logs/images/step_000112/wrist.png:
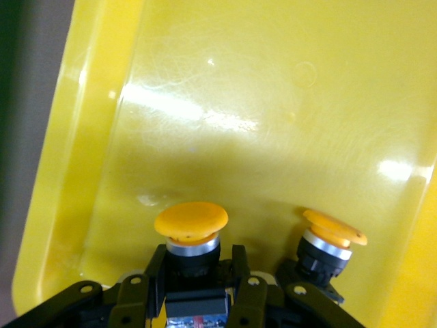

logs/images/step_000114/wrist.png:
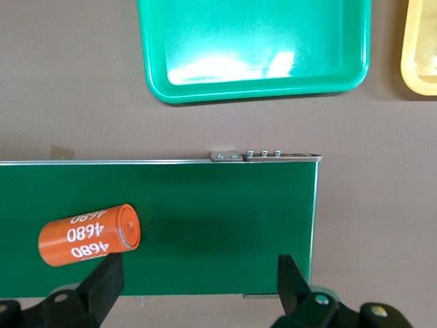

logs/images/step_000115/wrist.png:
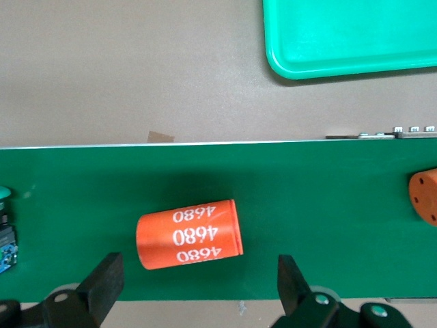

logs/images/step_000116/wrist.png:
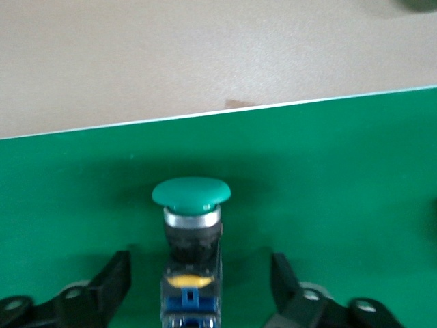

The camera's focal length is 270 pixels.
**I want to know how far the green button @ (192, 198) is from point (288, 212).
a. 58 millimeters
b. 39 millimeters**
a. 58 millimeters

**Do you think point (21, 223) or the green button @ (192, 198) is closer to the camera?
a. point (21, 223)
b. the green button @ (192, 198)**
b. the green button @ (192, 198)

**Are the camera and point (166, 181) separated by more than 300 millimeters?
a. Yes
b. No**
b. No

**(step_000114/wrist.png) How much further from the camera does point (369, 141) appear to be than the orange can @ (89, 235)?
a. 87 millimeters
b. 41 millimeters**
a. 87 millimeters

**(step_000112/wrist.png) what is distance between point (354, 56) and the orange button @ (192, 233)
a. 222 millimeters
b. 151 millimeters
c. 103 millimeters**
b. 151 millimeters

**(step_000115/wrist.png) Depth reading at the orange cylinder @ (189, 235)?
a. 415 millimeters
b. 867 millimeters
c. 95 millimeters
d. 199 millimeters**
d. 199 millimeters

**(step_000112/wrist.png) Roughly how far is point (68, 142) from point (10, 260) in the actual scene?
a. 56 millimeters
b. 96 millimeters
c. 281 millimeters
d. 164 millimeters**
b. 96 millimeters

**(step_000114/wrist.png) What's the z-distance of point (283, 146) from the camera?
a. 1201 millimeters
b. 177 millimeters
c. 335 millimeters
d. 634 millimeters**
c. 335 millimeters

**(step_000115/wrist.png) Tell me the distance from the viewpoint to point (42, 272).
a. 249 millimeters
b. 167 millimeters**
a. 249 millimeters

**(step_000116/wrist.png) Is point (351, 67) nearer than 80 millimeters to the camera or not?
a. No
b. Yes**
a. No

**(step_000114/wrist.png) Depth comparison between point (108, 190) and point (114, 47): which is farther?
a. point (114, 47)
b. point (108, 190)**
a. point (114, 47)

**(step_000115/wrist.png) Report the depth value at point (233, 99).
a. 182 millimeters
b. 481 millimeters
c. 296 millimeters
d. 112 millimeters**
c. 296 millimeters

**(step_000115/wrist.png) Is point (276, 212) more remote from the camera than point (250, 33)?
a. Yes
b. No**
b. No

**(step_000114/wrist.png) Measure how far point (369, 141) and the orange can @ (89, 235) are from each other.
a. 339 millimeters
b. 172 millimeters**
a. 339 millimeters

